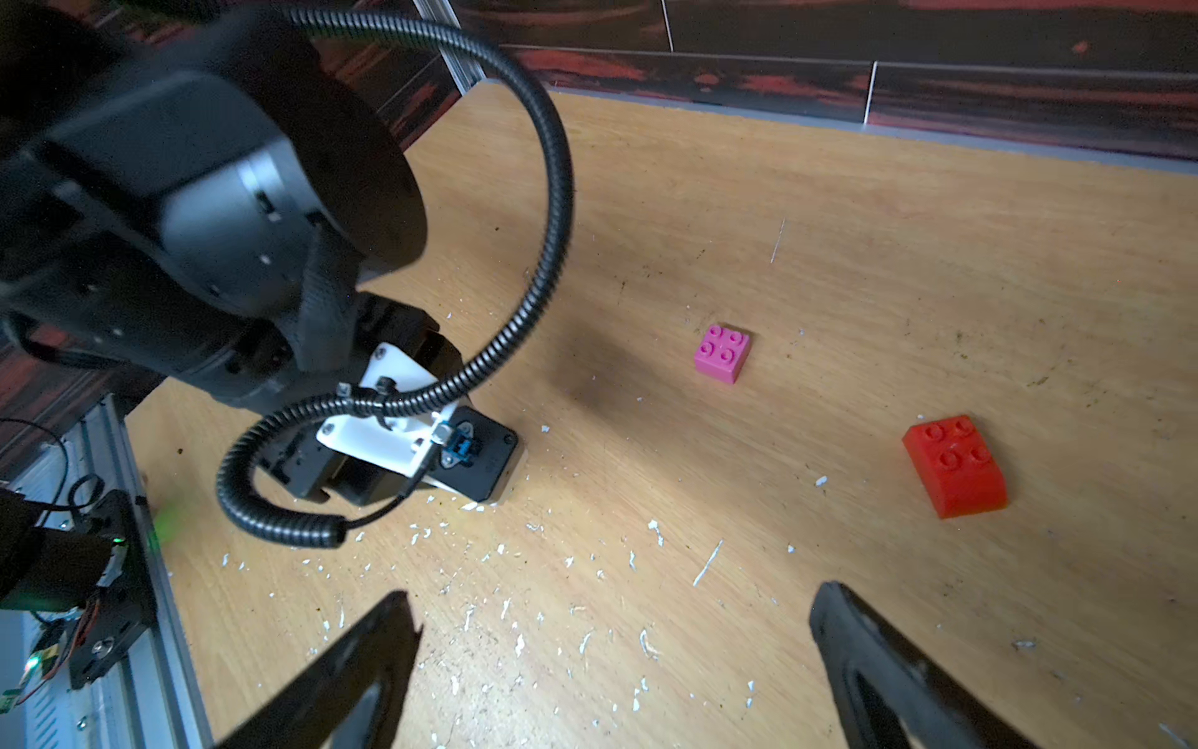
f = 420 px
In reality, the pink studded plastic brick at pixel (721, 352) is 3.3 centimeters wide.
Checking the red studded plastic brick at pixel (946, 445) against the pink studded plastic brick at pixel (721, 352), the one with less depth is the red studded plastic brick.
